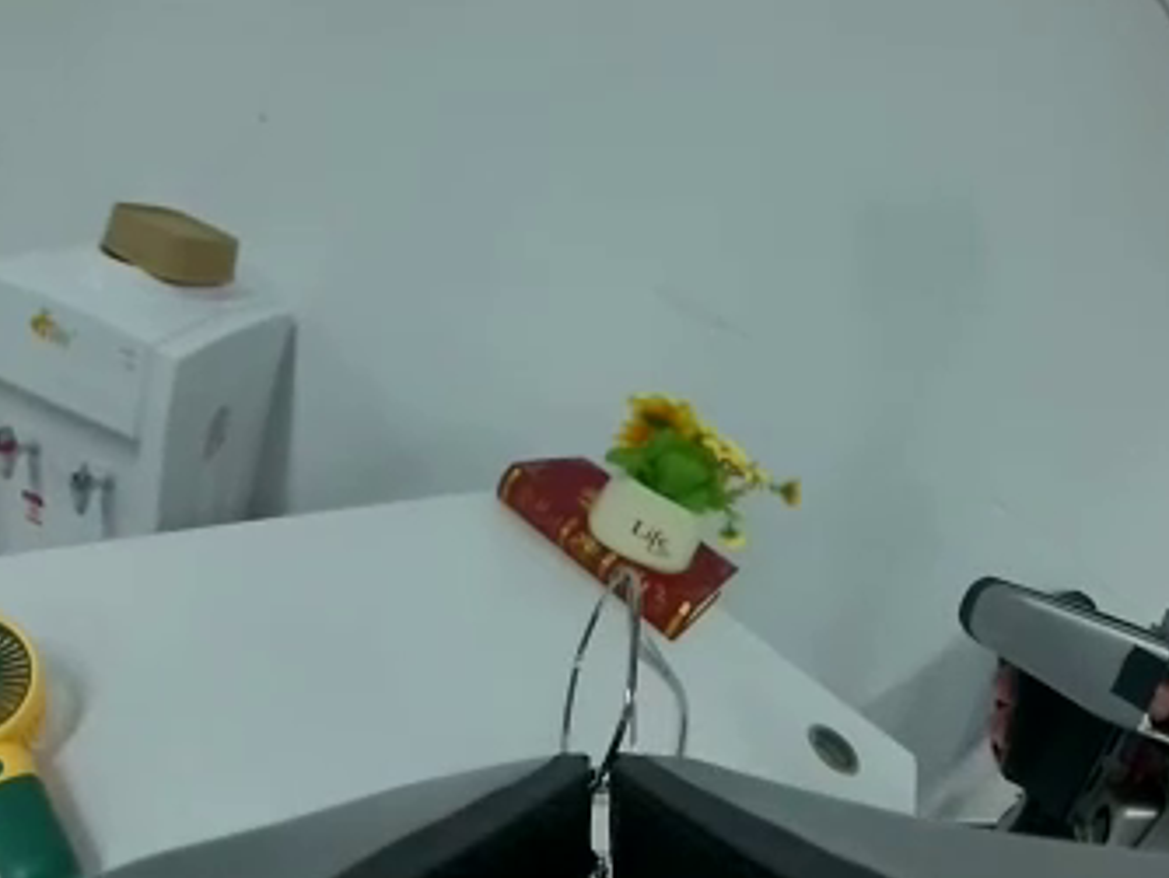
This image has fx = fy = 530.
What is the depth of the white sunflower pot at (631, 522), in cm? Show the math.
True span ≈ 12.4 cm
Opposite edges: (595, 500), (693, 554)
Apparent span = √((693 - 595)² + (554 - 500)²) = 112 px
Distance from the camera = focal length · true span / apparent span = 530 · 12.4 / 112 = 58.7 cm
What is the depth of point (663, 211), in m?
0.685
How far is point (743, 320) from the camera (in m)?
0.758
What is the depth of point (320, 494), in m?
0.806
